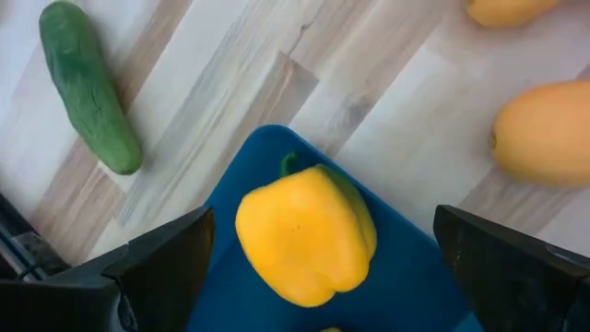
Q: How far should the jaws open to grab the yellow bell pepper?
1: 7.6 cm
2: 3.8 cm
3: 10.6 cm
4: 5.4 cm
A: 1
